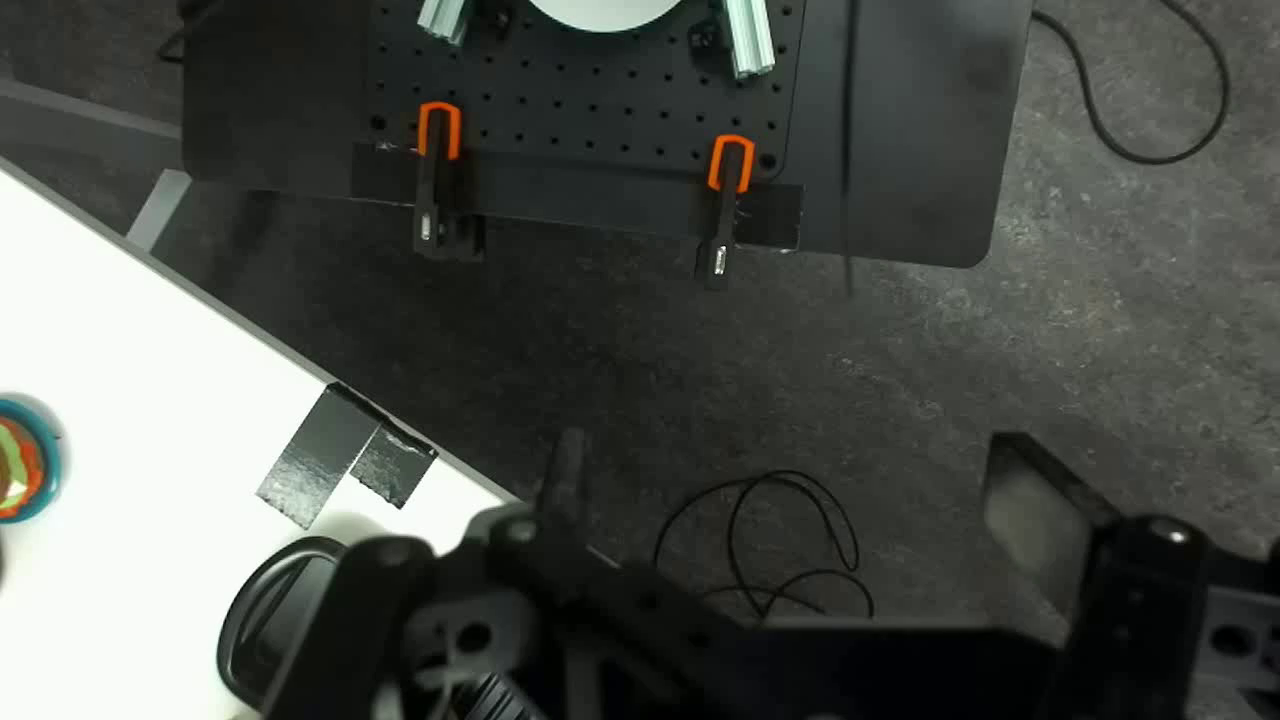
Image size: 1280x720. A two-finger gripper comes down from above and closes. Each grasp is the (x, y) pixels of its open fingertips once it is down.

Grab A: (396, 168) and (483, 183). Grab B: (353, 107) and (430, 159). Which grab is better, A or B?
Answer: A

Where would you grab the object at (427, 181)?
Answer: [[414, 181], [467, 186]]

